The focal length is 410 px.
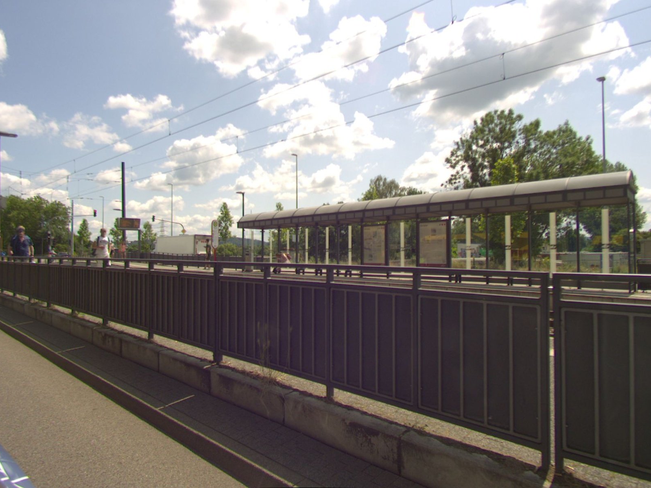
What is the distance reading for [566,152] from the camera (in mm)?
40195

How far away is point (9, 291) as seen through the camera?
9607 mm

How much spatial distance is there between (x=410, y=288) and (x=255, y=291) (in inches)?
255

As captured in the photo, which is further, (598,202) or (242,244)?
(242,244)

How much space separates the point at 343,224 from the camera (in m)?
19.1

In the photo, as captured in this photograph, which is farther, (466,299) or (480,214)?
(480,214)

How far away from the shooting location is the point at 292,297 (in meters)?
13.3

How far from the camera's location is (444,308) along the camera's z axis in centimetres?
1121

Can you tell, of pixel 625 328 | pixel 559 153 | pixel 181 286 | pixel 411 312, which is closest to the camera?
pixel 625 328

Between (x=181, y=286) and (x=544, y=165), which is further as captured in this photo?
(x=544, y=165)

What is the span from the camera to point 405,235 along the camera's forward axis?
17.0 m

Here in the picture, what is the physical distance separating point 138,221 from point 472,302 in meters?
28.8

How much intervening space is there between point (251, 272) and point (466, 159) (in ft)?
105

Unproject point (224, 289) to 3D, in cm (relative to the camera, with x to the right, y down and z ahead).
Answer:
(-443, 194, 1767)

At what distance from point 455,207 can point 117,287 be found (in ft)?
36.6

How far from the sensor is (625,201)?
1220 cm

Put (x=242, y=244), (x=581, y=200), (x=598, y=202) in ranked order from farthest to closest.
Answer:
(x=242, y=244), (x=598, y=202), (x=581, y=200)

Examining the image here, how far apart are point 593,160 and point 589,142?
211 cm

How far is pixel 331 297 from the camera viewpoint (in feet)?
46.0

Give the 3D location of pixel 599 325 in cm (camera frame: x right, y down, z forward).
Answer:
(578, 167, 882)

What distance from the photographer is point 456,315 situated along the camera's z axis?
9.60 m

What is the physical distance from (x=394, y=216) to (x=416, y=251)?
213 cm

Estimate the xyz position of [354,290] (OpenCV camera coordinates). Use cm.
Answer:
(102, 161, 1454)
